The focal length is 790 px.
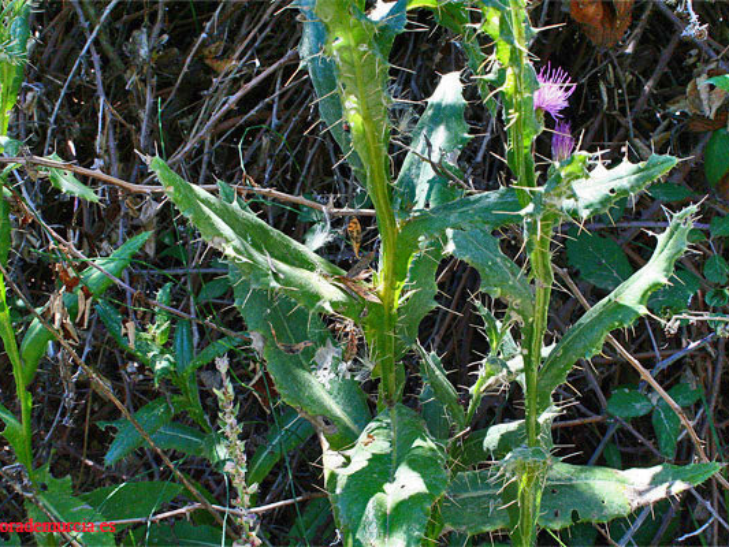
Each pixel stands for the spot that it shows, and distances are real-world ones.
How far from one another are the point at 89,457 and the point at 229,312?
57 cm

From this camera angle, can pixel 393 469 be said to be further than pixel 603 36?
No

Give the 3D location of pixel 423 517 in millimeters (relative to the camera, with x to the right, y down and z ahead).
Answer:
(80, 330, 1068)

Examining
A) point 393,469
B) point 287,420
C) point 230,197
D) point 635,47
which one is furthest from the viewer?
point 635,47

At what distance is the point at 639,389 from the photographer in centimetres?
201

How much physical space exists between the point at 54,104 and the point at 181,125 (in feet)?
1.29

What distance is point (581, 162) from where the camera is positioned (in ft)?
3.41

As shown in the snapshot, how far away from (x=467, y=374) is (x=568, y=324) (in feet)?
0.98

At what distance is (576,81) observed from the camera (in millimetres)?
2163

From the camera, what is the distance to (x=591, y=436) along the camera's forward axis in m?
2.08

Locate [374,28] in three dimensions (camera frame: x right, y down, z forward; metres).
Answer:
(0.01, -0.34, 1.11)

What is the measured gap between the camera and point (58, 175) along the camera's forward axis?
1649mm

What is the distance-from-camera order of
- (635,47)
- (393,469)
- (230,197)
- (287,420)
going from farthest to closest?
(635,47), (287,420), (230,197), (393,469)

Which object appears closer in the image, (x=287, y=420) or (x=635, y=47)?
(x=287, y=420)

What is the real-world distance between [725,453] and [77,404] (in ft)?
5.71

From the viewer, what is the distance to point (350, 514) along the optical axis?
1.10 meters

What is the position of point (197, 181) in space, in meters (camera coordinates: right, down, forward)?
(-0.48, -0.27, 2.29)

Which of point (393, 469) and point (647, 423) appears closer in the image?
point (393, 469)

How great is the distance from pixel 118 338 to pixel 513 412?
40.3 inches

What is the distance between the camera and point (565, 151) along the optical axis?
123 centimetres

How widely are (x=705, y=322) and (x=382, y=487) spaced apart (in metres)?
1.25

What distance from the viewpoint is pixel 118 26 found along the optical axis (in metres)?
2.37

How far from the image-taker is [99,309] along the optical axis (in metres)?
1.84
